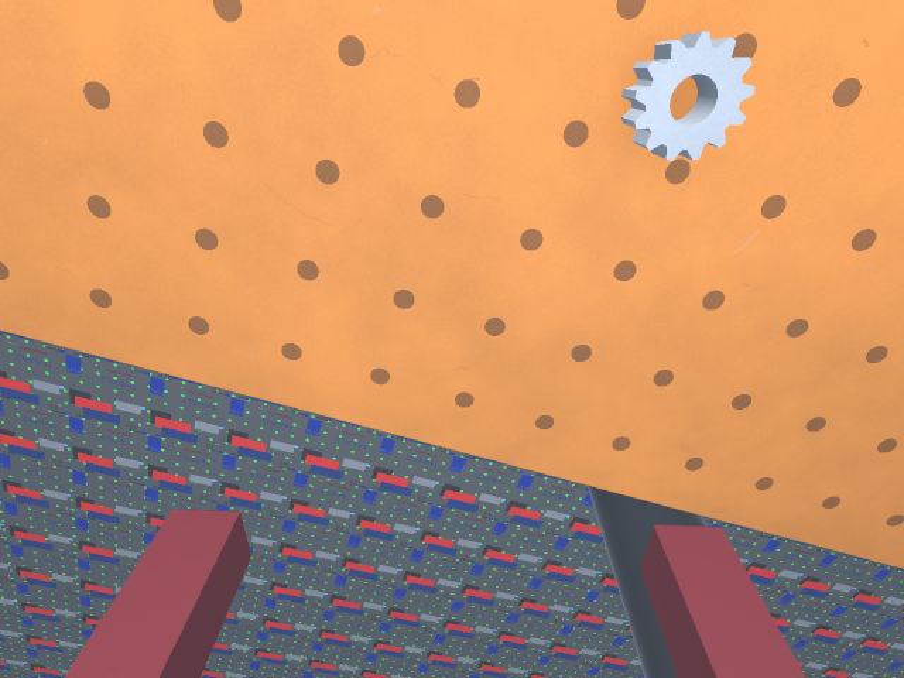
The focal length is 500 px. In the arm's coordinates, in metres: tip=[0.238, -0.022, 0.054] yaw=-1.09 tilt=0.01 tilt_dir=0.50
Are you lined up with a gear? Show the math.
Gear: at (708, 103)
Spot straight below the gripper: (453, 318)
Error right in the picture ≈ 0.073 m
Error up in the picture ≈ 0.078 m
Picture right, in the arm's axes = (cos(yaw), sin(yaw)) = (cos(-1.09), sin(-1.09)) = (0.462, -0.887)
Picture up, in the arm's axes = (-sin(yaw), cos(yaw)) = (0.887, 0.462)
Move = error right × picture right + error up × picture up = 0.073 × (0.462, -0.887) + 0.078 × (0.887, 0.462) = (0.103, -0.029) m
Target = tip + move = (0.238, -0.022) + (0.103, -0.029) = (0.341, -0.051) m
Length of the move = √(0.103² + (-0.029)²) = 0.107 m
Lined up (within 0.02 m)? 0.107 ≥ 0.02, so no
